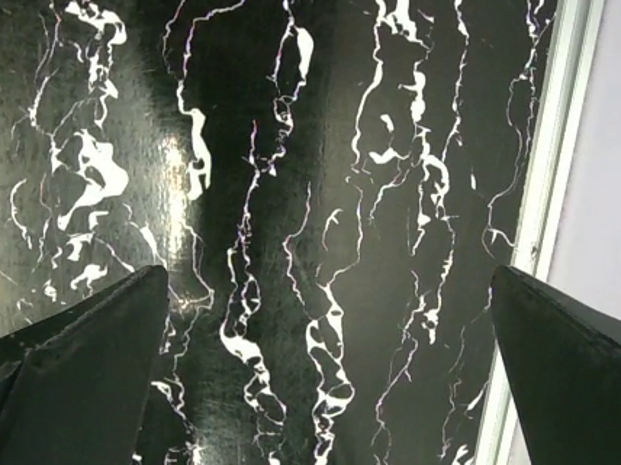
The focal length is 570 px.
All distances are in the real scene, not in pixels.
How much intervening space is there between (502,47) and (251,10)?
0.148m

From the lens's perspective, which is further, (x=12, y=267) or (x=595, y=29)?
(x=595, y=29)

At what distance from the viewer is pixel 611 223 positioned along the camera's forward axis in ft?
1.203

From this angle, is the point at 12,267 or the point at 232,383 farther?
the point at 232,383

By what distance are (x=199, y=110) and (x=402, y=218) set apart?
0.139 meters

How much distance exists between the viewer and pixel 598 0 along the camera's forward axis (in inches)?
13.38

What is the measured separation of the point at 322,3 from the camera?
0.994 feet

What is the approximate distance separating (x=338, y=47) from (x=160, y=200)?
134mm

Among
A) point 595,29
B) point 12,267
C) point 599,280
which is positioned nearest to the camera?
point 12,267

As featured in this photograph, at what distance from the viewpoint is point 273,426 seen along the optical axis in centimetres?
39.9

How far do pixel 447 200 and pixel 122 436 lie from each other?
27.5 centimetres

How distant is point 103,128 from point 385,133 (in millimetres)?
159

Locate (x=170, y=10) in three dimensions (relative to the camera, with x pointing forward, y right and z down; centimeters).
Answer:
(29.3, -7.3, -11.6)

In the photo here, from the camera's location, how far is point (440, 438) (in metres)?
0.426

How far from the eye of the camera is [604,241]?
373 millimetres

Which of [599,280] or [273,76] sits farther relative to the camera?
[599,280]

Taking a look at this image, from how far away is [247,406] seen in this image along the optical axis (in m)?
0.389

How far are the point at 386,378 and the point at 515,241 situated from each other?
13.0 centimetres

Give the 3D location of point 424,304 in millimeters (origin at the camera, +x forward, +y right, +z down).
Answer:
(382, 77, 48)

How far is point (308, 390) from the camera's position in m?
0.392

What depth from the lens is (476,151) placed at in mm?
348

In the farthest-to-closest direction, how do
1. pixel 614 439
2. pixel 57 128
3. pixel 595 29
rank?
1. pixel 595 29
2. pixel 57 128
3. pixel 614 439

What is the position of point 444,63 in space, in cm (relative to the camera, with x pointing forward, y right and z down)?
(32.5, 7.9, -9.9)
